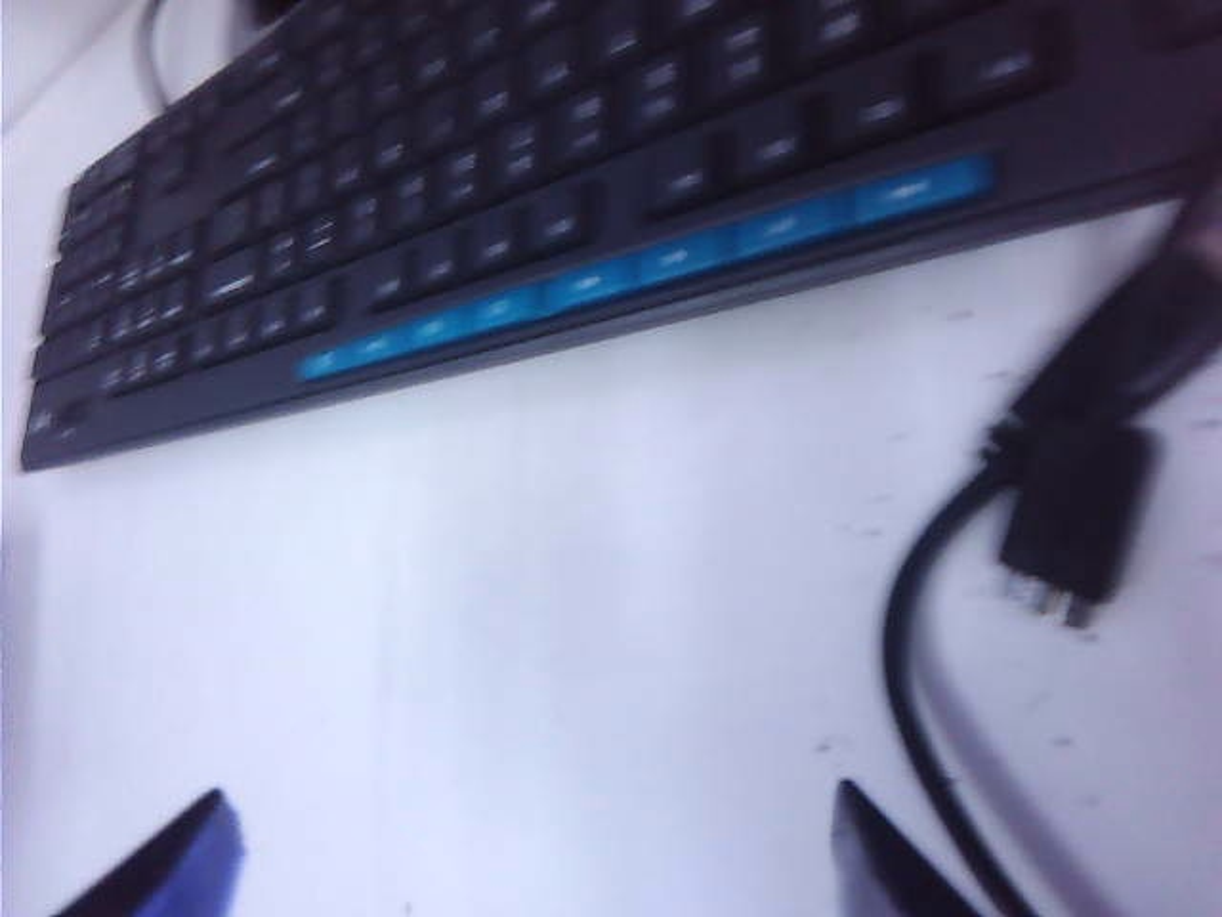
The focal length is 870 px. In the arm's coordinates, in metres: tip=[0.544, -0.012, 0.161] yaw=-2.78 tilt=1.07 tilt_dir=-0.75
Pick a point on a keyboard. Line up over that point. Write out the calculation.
Keyboard: at (413, 191)
Spot straight below the gripper: (834, 796)
Offset right in the image ≈ -0.086 m
Offset up in the image ≈ 0.140 m
Image right, in the arm's axes = (cos(yaw), sin(yaw)) = (cos(-2.78), sin(-2.78)) = (-0.935, -0.354)
Image up, in the arm's axes = (-sin(yaw), cos(yaw)) = (0.354, -0.935)
Move = offset right × image right + offset up × image up = -0.086 × (-0.935, -0.354) + 0.140 × (0.354, -0.935) = (0.130, -0.100) m
Goal = tip + move = (0.544, -0.012) + (0.130, -0.100) = (0.674, -0.112) m
Distance to move = √(0.130² + (-0.100)²) = 0.164 m
Lined up already (within 0.02 m)? 0.164 ≥ 0.02, so no
